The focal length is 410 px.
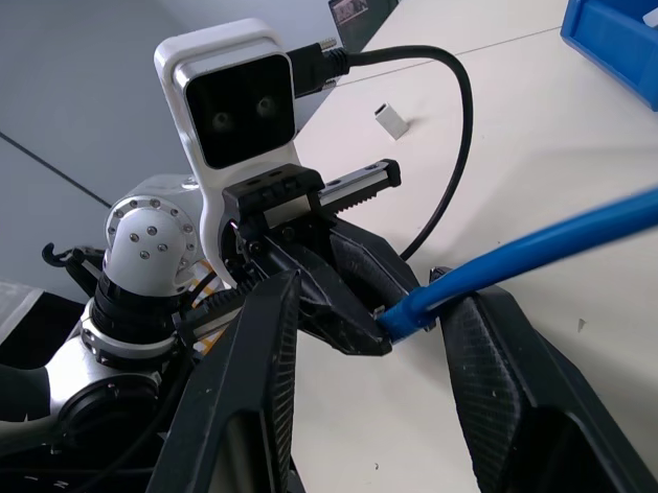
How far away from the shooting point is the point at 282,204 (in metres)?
0.155

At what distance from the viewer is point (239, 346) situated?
67 millimetres

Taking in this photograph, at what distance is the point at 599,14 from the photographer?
0.238 metres

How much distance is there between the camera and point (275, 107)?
152 mm

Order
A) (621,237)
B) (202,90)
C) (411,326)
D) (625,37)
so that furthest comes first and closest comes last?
(625,37)
(202,90)
(411,326)
(621,237)

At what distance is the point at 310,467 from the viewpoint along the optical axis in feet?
0.829

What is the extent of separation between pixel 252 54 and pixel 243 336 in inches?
4.13

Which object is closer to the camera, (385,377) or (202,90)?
(202,90)

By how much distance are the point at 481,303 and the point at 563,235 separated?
1.9 cm

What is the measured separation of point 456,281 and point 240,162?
0.110 meters

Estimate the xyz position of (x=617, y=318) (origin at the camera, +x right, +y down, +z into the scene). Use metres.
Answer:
(0.126, 0.031, 0.181)

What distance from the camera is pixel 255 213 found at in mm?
152

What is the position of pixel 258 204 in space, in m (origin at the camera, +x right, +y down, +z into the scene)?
(-0.026, -0.015, 0.150)

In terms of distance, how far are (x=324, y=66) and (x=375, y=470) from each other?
0.670ft

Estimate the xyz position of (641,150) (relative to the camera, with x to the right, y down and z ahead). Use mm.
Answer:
(168, -52, 222)

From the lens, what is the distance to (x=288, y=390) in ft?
0.236

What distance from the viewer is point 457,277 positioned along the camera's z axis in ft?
0.251

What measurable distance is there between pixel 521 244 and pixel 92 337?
0.279 metres

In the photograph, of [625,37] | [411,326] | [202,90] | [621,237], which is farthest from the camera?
[625,37]

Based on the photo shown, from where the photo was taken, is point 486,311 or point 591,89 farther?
point 591,89

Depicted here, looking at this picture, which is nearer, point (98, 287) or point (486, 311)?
point (486, 311)

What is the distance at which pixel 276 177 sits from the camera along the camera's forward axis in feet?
0.526

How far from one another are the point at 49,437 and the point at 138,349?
0.076 m
